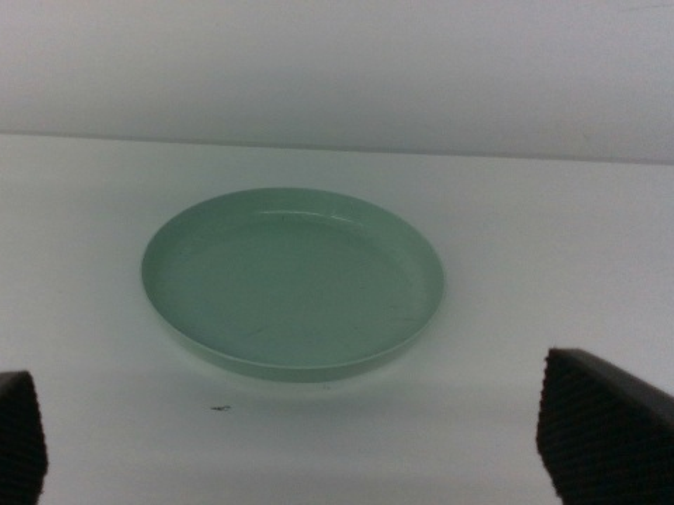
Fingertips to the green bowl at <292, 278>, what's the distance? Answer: Estimated at 298 mm.
